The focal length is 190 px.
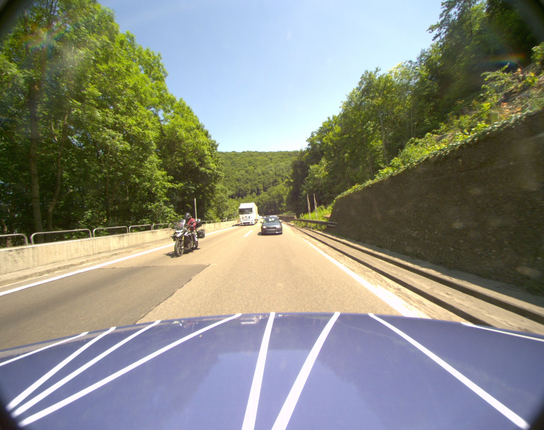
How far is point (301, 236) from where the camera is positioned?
46.1 ft

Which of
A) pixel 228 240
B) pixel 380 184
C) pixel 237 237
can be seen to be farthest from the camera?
pixel 237 237

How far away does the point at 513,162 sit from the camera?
352 centimetres

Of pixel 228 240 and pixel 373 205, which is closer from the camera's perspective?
pixel 373 205

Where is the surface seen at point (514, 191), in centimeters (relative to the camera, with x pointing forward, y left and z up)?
(339, -428, 46)

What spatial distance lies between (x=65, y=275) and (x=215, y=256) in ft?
15.3

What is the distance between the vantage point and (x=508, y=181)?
3.49 meters

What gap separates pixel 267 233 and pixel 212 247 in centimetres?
488

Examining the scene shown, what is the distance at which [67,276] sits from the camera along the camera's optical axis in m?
6.04

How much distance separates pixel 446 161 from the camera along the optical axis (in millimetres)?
4981

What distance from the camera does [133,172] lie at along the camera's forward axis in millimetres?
15047

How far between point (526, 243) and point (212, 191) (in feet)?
130

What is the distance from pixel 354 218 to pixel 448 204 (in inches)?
195

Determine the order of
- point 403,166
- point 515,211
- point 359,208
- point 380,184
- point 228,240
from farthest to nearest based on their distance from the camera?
1. point 228,240
2. point 359,208
3. point 380,184
4. point 403,166
5. point 515,211

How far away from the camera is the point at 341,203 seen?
11948 millimetres

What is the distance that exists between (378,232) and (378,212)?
0.88 m

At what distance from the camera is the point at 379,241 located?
692 centimetres

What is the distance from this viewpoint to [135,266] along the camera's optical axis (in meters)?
6.90

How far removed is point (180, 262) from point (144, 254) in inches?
142

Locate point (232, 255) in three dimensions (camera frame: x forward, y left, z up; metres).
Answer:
(8.25, 1.76, -1.65)

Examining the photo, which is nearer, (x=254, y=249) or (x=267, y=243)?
(x=254, y=249)

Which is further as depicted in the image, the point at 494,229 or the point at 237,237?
the point at 237,237

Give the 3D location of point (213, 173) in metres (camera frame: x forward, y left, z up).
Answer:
(27.16, 8.43, 6.14)
